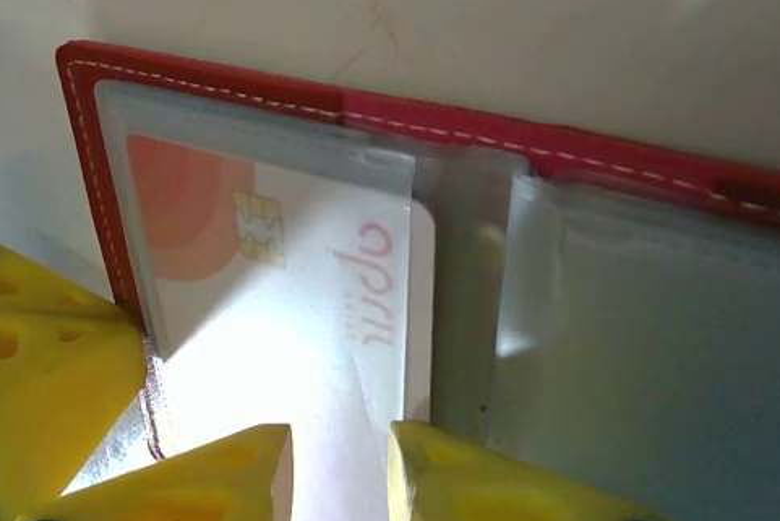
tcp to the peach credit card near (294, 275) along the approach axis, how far That'd be 0.011m.
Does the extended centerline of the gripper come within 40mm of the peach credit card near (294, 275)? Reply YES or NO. YES
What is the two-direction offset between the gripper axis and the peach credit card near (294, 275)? Move the gripper 0.007m left and 0.024m up.
